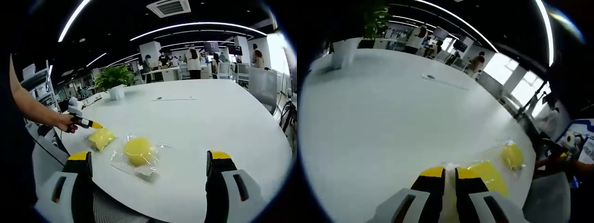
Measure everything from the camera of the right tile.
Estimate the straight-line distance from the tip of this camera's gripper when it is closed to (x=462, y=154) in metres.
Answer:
0.073

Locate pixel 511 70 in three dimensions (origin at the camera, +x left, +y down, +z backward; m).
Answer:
(-3.102, -2.557, -3.764)

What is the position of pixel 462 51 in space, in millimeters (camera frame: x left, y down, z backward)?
(-436, -2598, -2949)

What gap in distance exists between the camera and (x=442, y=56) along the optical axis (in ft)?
7.244

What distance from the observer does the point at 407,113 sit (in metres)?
0.196

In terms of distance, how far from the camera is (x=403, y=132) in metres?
0.161

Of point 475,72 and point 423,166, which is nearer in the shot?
point 423,166

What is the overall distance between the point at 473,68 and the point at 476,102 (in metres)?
3.251

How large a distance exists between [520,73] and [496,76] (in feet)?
4.440

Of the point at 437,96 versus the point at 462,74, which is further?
the point at 462,74

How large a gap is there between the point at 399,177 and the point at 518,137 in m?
0.572

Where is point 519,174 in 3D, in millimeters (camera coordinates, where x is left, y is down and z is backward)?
(-225, 172, -227)

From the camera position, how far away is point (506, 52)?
3745mm

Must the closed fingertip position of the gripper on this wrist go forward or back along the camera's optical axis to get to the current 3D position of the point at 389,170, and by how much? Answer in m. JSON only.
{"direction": "back", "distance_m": 0.021}

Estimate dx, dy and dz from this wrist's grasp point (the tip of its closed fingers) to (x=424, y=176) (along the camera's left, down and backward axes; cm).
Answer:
(2.2, 0.1, 4.4)

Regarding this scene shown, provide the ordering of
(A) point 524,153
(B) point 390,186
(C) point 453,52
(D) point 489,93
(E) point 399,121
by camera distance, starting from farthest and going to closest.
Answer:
1. (C) point 453,52
2. (D) point 489,93
3. (A) point 524,153
4. (E) point 399,121
5. (B) point 390,186

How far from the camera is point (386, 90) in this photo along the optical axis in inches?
8.26

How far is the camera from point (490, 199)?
0.159 ft

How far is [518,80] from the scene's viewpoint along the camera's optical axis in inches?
141.71

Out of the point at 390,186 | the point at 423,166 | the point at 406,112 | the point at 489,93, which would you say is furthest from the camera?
the point at 489,93

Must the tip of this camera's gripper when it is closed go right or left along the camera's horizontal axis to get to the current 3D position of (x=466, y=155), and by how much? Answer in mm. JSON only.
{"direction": "right", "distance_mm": 36}

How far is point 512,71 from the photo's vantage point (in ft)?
12.321

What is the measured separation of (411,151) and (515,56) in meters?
5.317

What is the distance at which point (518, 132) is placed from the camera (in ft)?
1.690

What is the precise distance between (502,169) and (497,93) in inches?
58.34

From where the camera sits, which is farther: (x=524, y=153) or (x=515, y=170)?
(x=524, y=153)

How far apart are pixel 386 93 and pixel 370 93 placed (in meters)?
0.044
